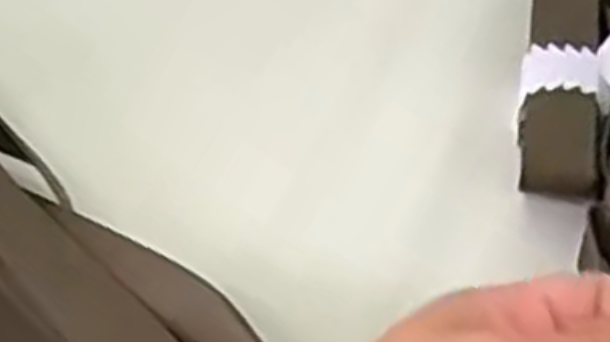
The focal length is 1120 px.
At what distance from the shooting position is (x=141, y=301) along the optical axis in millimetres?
473

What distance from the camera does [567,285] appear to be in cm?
29.8

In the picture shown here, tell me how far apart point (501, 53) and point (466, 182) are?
0.345ft

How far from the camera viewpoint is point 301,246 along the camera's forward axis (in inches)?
21.84

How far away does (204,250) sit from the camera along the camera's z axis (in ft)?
1.773

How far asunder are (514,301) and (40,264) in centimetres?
25.2

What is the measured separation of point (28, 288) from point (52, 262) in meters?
0.016

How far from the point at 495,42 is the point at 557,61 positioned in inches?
2.62

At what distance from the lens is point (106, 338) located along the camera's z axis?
0.460 meters

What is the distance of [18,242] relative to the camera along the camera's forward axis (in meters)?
0.488

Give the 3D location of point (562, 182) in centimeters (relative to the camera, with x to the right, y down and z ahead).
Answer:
(12.7, 0.6, 54.9)

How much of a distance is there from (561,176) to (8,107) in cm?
27.6

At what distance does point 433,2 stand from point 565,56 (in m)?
0.121

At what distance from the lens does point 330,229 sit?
0.564 m

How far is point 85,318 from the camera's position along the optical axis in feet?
1.526

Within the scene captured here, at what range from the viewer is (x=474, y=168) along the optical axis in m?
0.594

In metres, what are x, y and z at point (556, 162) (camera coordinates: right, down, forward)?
(0.125, -0.004, 0.555)

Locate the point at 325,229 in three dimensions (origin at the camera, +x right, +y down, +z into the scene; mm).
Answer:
(11, 29, 564)
